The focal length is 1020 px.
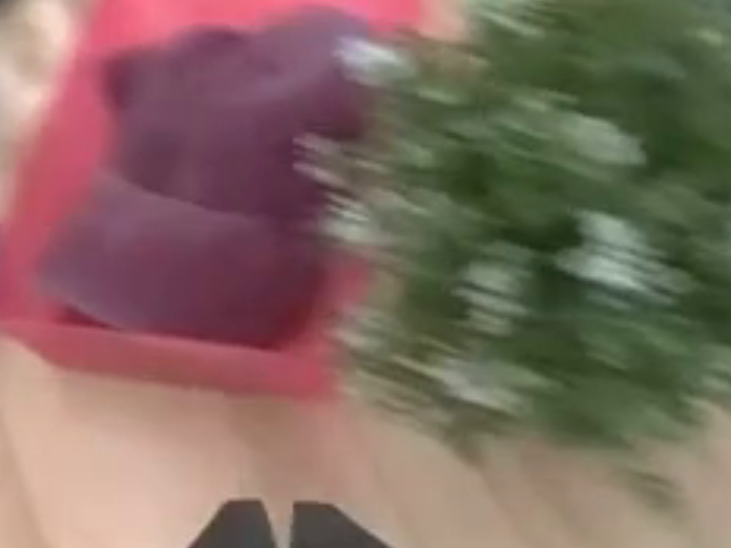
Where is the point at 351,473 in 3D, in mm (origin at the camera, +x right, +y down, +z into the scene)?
(-8, 95, 483)

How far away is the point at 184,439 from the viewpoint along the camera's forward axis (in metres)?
0.505

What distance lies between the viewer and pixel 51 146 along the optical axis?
1.794 feet

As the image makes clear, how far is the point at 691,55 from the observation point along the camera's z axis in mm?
314

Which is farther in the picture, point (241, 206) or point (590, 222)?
point (241, 206)

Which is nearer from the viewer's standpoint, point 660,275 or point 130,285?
point 660,275

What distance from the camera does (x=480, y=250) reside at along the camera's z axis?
322 millimetres

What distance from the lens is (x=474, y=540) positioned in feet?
1.503

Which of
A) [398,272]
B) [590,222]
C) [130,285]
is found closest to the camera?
[590,222]

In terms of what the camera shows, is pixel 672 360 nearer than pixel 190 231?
Yes

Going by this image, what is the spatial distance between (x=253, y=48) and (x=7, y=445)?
24.4 centimetres

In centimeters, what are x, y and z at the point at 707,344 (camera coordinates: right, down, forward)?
(9.7, 2.2, 31.7)

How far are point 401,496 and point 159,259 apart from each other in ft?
0.520

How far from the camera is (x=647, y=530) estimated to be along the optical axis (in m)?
0.450

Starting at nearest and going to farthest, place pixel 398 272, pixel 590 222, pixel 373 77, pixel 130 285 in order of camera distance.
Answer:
pixel 590 222, pixel 398 272, pixel 373 77, pixel 130 285

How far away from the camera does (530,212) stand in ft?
1.021

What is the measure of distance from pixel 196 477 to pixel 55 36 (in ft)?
1.132

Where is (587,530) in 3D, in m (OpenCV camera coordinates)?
(0.094, 0.111, 0.453)

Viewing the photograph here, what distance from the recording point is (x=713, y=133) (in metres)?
0.306

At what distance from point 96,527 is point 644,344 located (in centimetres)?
29.6

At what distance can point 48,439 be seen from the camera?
1.702 ft

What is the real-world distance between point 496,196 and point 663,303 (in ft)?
0.184

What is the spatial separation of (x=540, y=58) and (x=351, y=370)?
4.78 inches
